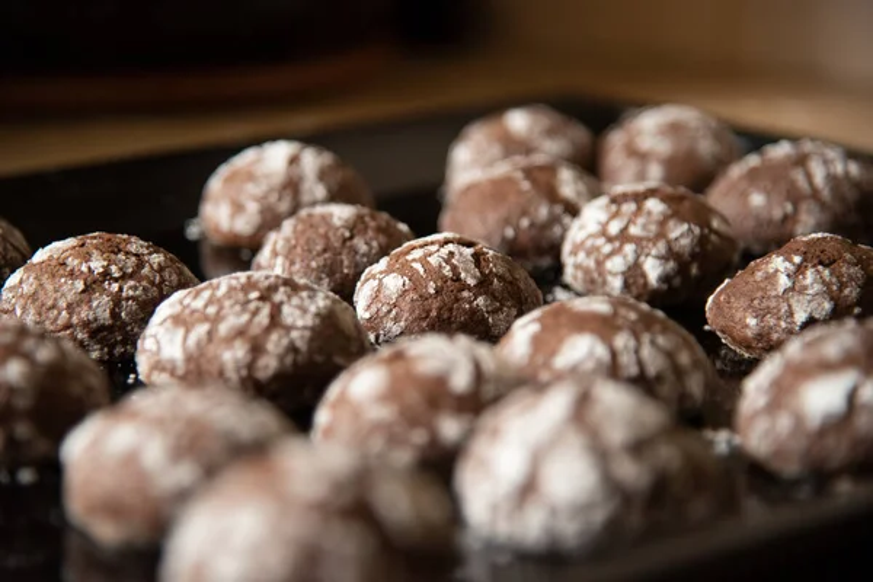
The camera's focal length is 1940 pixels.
Checking: how far is the chocolate crinkle cookie at x=585, y=472 from my camera right now? (in cm)
About 31.0 centimeters.
Depth to pixel x=67, y=409, please. (in cm)
About 36.0 centimeters.
How far back from the lens is pixel x=827, y=294? (in cm)
About 40.8 centimeters.
Less than 59 centimeters between the lens and pixel x=473, y=381? Write 1 for yes and 0 for no.
1
Any idea how far pixel x=566, y=335 is from the chocolate crinkle cookie at x=585, y=472? (in cm)
About 5.7 centimeters.
Depth reading at pixel x=566, y=335? (in cm)
About 36.3 centimeters.
For the log: distance between pixel x=473, y=381 and pixel x=67, y=409? (in cm)
About 7.7 centimeters.
